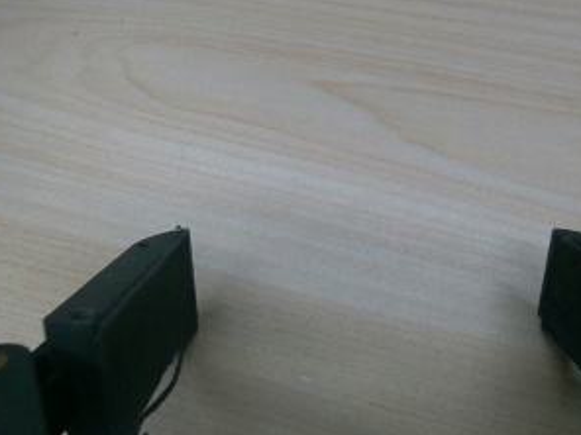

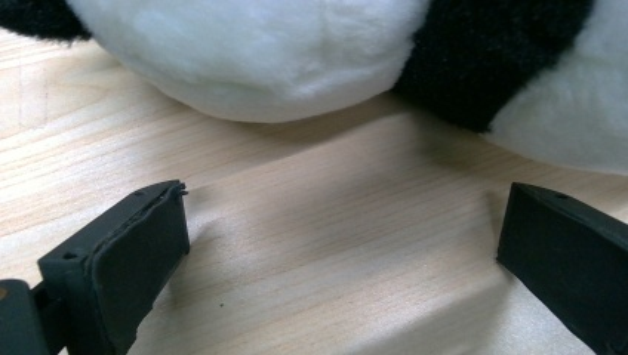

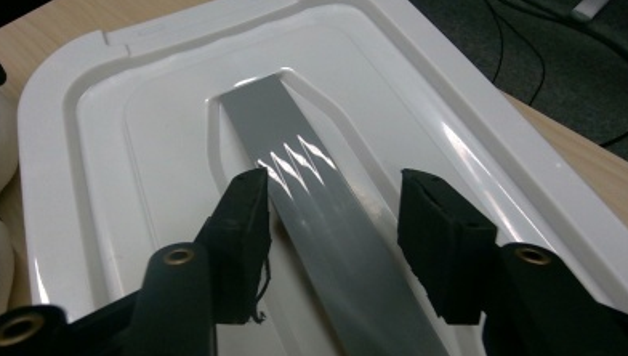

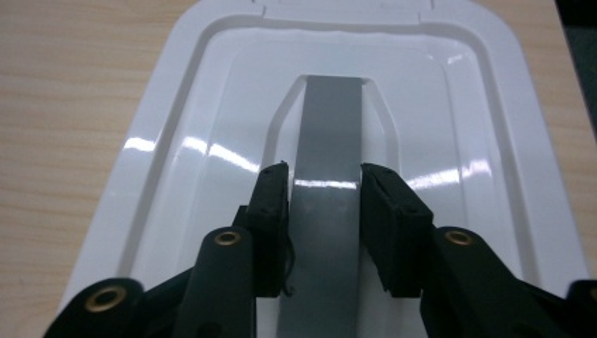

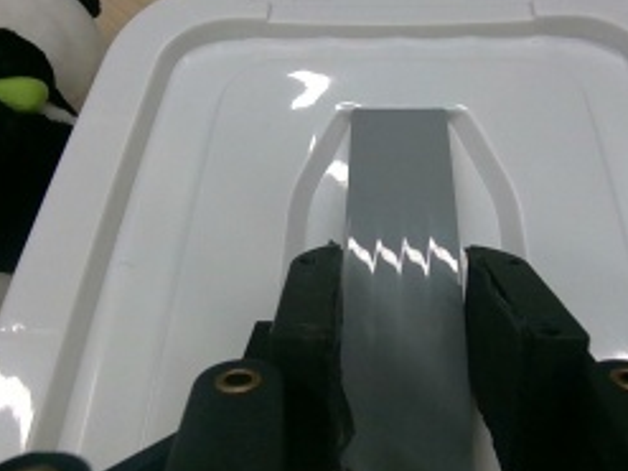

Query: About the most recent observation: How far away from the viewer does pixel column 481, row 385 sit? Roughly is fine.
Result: 87 mm
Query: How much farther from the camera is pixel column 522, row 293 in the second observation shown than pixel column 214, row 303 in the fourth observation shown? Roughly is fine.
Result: 44 mm
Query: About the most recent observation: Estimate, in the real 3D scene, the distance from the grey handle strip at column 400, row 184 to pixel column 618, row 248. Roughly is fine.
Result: 67 mm
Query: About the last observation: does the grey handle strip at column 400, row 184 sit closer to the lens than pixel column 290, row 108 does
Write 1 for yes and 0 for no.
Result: 1
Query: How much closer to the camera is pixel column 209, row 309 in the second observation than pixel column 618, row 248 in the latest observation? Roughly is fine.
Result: 54 mm
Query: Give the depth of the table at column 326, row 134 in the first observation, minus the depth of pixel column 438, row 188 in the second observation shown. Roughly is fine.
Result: 22 mm
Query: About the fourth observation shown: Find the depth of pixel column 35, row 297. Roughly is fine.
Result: 115 mm
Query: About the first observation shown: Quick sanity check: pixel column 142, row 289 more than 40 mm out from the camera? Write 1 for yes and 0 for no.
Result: 1
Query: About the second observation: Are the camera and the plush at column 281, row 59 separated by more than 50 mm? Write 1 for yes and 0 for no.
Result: 1
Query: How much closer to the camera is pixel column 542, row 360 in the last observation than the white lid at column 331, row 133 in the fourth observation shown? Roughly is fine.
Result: 44 mm
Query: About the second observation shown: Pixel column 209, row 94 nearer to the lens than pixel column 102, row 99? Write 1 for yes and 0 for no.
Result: 1
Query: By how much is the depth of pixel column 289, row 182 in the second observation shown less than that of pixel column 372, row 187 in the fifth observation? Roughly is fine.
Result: 24 mm
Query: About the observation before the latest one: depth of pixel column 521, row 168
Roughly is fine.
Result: 122 mm
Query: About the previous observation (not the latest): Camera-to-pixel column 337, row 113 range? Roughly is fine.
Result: 121 mm
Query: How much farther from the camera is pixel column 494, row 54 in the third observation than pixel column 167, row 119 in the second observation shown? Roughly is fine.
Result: 1059 mm
